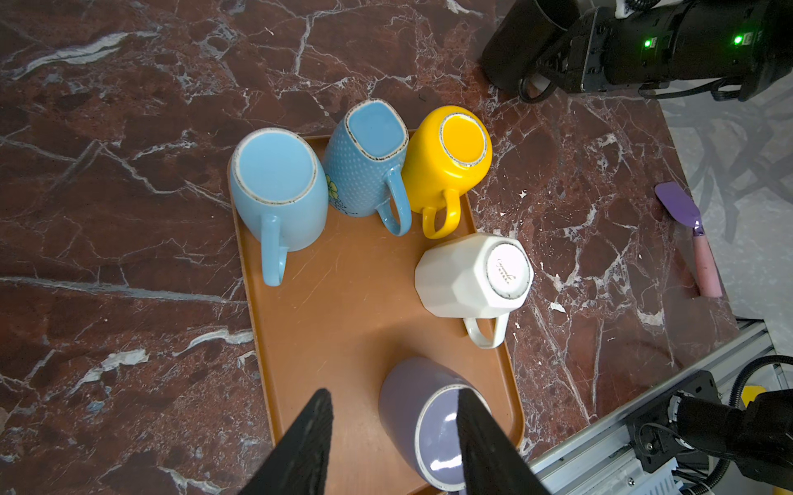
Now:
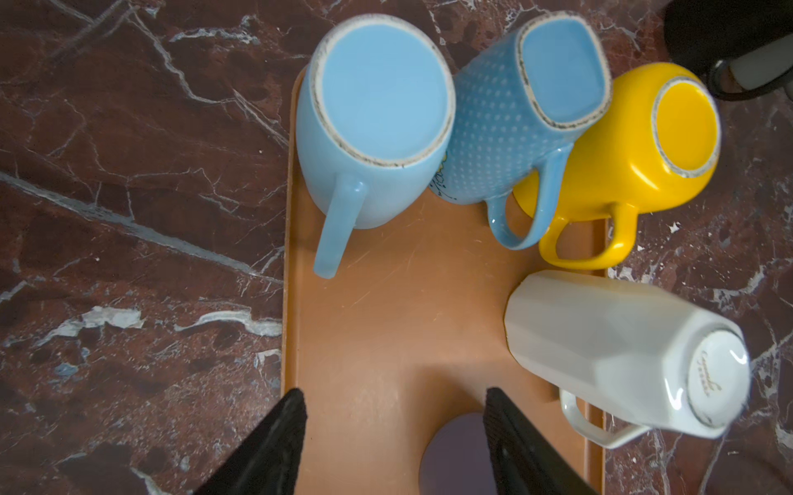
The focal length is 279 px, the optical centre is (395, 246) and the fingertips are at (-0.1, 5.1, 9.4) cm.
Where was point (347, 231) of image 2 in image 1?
[279, 249]
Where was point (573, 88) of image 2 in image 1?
[385, 137]
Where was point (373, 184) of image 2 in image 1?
[282, 215]
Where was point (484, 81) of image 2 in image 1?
[338, 143]
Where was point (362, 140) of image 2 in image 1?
[268, 193]
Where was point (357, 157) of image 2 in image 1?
[267, 203]
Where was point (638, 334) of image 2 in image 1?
[464, 261]
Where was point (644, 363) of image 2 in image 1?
[468, 275]
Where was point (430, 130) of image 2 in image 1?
[306, 179]
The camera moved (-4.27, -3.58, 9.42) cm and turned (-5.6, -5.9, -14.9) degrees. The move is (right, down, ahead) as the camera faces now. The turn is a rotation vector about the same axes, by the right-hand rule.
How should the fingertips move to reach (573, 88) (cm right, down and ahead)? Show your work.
Match in image 1: (385, 137)
Lens distortion: small
Without the rotation = (385, 137) rotated by (5.6, 5.9, 14.9) degrees = (447, 109)
Disparity in x = 447 - 573 = -126 px
Pixels from centre = 447 - 395 = 52 px
Depth = (focal length · move right - pixels from centre · move ahead) / disparity = (279 · (-4.27) - 52 · 9.42) / (-126) = (-1191.33 - 489.84) / (-126) = -1681.17 / (-126) = 13.3 cm
Right of the camera ≈ 8.5 cm
Down from the camera ≈ -7.1 cm
Offset = (right, down, depth) - fingertips = (8.5, -7.1, 13.3) - (-0.1, 5.1, 9.4) = (8.6, -12.2, 3.9) cm
Between the fingers? no
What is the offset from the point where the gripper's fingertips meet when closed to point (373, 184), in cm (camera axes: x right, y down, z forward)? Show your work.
Match in image 1: (282, 215)
Lens distortion: small
Without the rotation = (282, 215) rotated by (5.6, 5.9, 14.9) degrees = (327, 165)
Disparity in x = 327 - 373 = -46 px
Pixels from centre = 327 - 395 = -68 px
Depth = (focal length · move right - pixels from centre · move ahead) / disparity = (279 · (-4.27) - (-68) · 9.42) / (-46) = (-1191.33 - (-640.56)) / (-46) = -550.77 / (-46) = 12.0 cm
Right of the camera ≈ -0.9 cm
Down from the camera ≈ -2.5 cm
Offset = (right, down, depth) - fingertips = (-0.9, -2.5, 12.0) - (-0.1, 5.1, 9.4) = (-0.8, -7.6, 2.6) cm
Between the fingers? no
